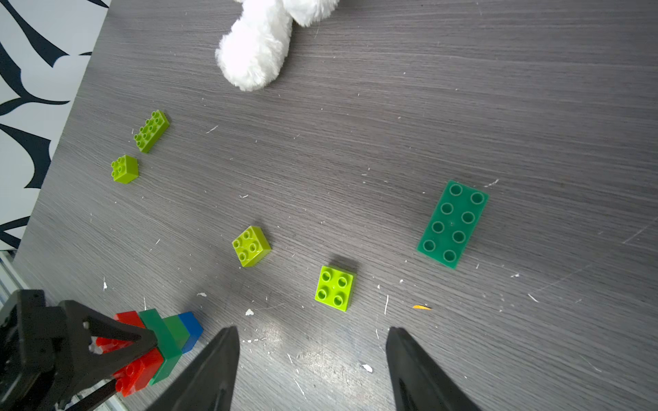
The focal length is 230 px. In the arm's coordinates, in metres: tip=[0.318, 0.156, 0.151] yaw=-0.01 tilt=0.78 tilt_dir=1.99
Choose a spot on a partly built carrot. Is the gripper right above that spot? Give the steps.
Partly built carrot: pixel (160, 337)
Spot straight below the gripper: (374, 296)
Gap right in the picture ≈ -0.218 m
Gap up in the picture ≈ -0.044 m
Picture right, in the arm's axes = (cos(yaw), sin(yaw)) = (cos(-0.01), sin(-0.01)) = (1.000, -0.010)
Picture up, in the arm's axes = (-sin(yaw), cos(yaw)) = (0.010, 1.000)
Move = gap right × picture right + gap up × picture up = -0.218 × (1.000, -0.010) + (-0.044) × (0.010, 1.000) = (-0.218, -0.042) m
Goal = tip + move = (0.318, 0.156) + (-0.218, -0.042) = (0.100, 0.114) m
Length of the move = √((-0.218)² + (-0.042)²) = 0.222 m
Lined up (within 0.02 m)? 0.222 ≥ 0.02, so no
